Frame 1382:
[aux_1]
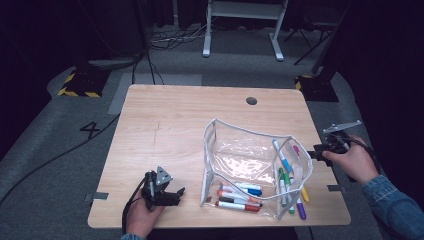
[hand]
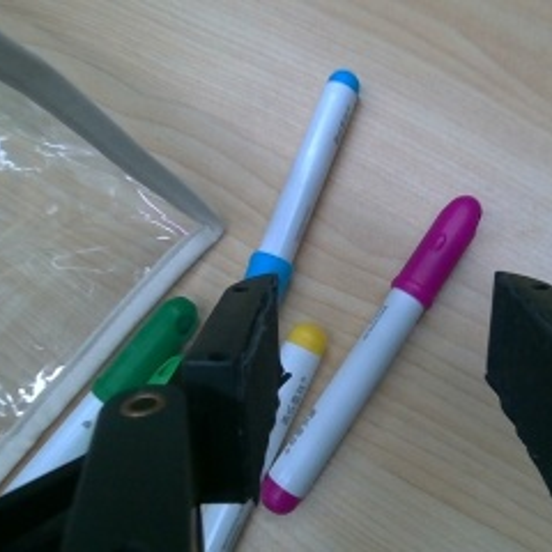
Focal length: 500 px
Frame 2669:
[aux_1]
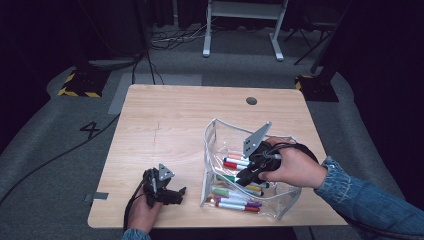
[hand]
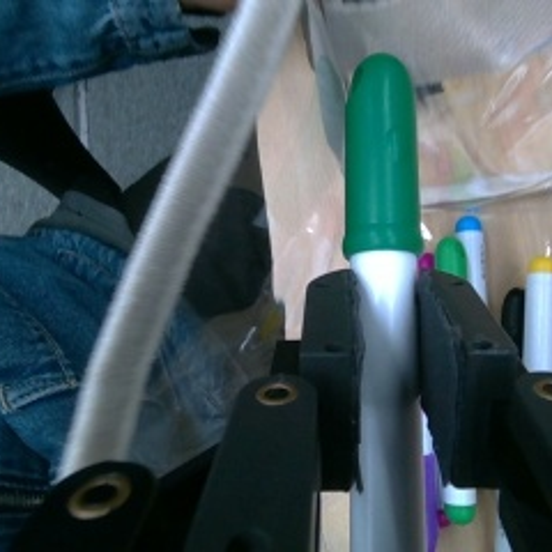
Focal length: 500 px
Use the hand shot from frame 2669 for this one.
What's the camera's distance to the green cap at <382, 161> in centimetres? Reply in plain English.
About 11.1 cm.
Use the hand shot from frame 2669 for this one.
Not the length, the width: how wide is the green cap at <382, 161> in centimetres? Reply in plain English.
1.6 cm, roughly.
